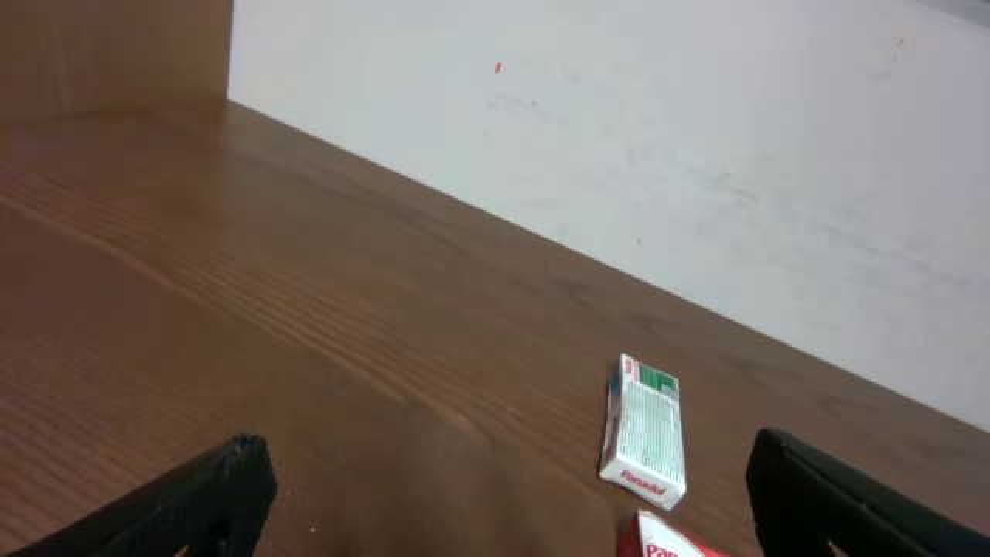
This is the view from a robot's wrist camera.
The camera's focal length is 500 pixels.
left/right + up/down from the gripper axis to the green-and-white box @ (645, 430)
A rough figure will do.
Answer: It's 10 centimeters right and 17 centimeters down in the gripper's frame.
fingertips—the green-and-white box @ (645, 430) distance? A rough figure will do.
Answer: 27 centimeters, roughly.
